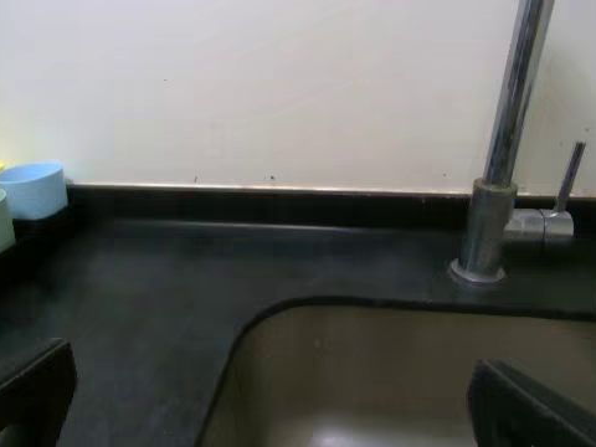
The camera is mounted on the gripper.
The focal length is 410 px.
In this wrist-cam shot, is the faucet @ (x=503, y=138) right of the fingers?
yes
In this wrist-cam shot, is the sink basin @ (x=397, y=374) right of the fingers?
yes
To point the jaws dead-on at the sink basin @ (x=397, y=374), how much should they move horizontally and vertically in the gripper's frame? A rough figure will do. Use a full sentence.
The sideways and vertical offset from the gripper's axis to the sink basin @ (x=397, y=374) is 116 mm right and 232 mm down.
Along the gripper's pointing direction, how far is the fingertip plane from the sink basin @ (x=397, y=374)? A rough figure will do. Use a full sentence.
The gripper's remaining advance to be level with the sink basin @ (x=397, y=374) is 202 mm.
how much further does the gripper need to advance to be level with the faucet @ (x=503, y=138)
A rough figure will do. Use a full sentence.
Along the gripper's pointing direction, the faucet @ (x=503, y=138) lies ahead of the fingertips by 272 mm.
